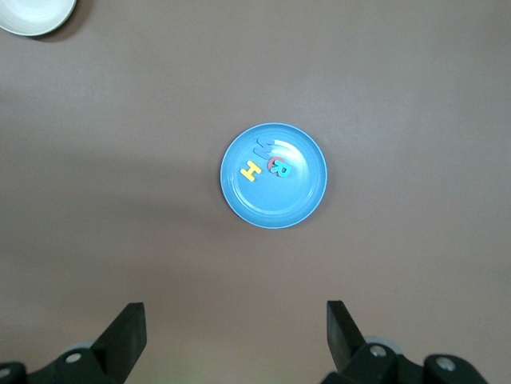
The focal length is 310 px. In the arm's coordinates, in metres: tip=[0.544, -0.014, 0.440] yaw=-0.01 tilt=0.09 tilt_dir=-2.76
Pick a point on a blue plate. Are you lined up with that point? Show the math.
Blue plate: at (274, 178)
Spot straight below the gripper: (268, 189)
Gap right in the picture ≈ 0.011 m
Gap up in the picture ≈ 0.022 m
Picture right, in the arm's axes = (cos(yaw), sin(yaw)) = (cos(-0.01), sin(-0.01)) = (1.000, -0.010)
Picture up, in the arm's axes = (-sin(yaw), cos(yaw)) = (0.010, 1.000)
Move = gap right * picture right + gap up * picture up = 0.011 * (1.000, -0.010) + 0.022 * (0.010, 1.000) = (0.011, 0.022) m
New position = tip + move = (0.544, -0.014) + (0.011, 0.022) = (0.555, 0.008) m
Length of the move = sqrt(0.011^2 + 0.022^2) = 0.025 m
Lined up (within 0.02 m)? 0.025 >= 0.02, so no
